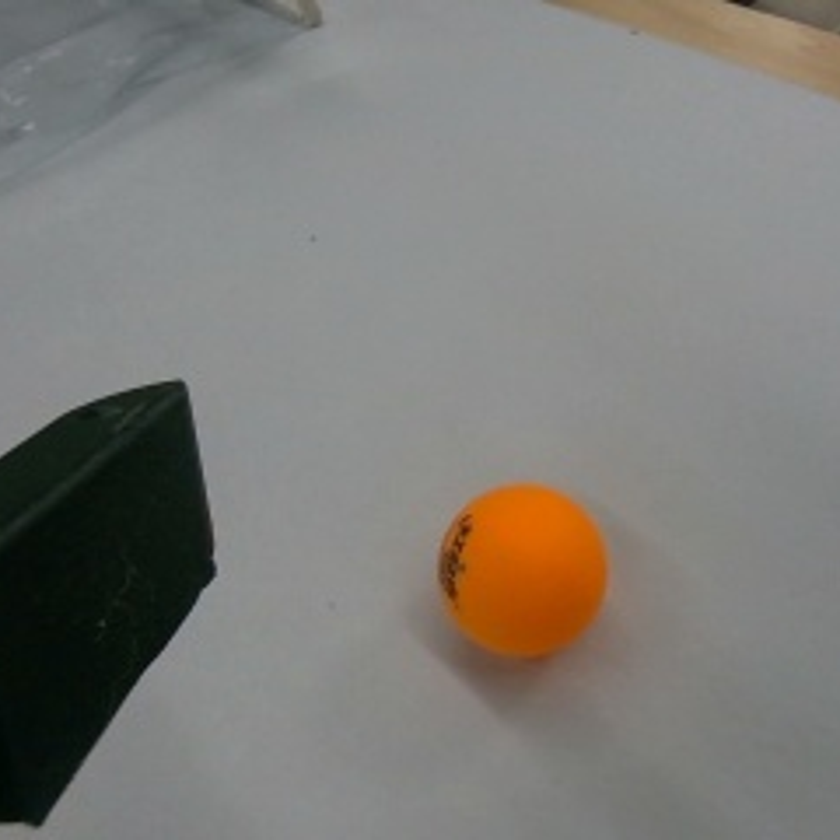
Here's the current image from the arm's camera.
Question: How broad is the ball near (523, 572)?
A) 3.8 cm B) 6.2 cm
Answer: A) 3.8 cm

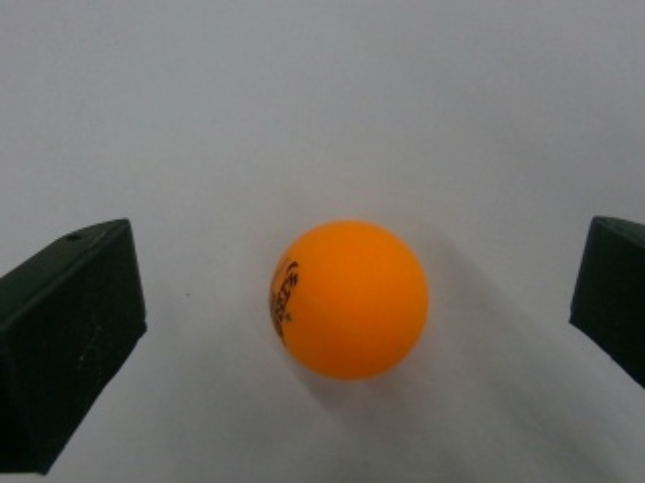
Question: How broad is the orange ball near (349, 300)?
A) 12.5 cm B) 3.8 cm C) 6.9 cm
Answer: B) 3.8 cm

